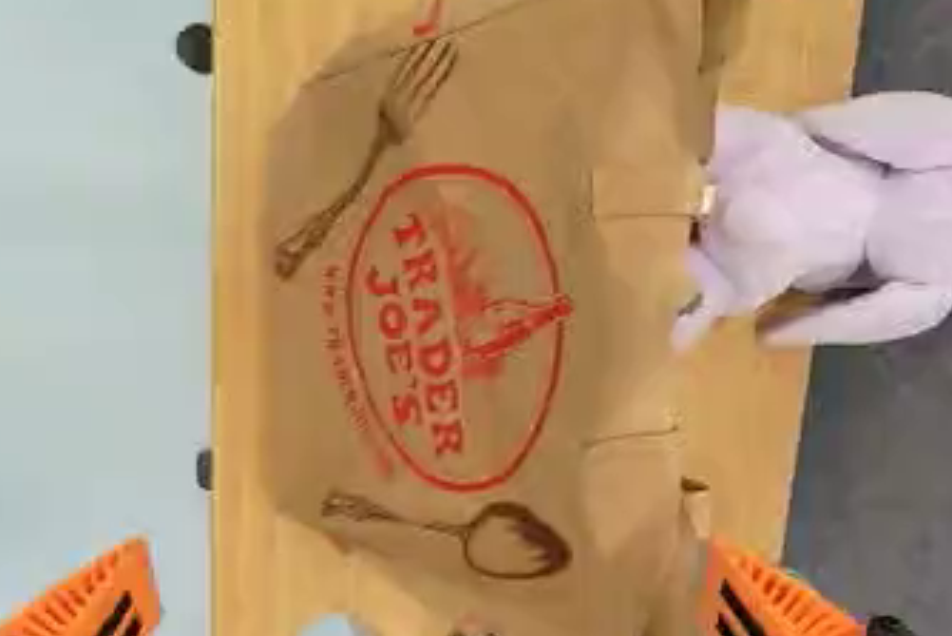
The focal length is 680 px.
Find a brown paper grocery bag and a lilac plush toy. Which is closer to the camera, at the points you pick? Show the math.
Brown paper grocery bag: at (483, 183), depth ≈ 34.5 cm
Lilac plush toy: at (876, 201), depth ≈ 55.1 cm
Compare the depths: 34.5 < 55.1
Closer to the camera: brown paper grocery bag
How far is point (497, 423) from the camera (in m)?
0.36
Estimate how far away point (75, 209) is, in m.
1.07
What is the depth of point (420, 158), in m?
0.36
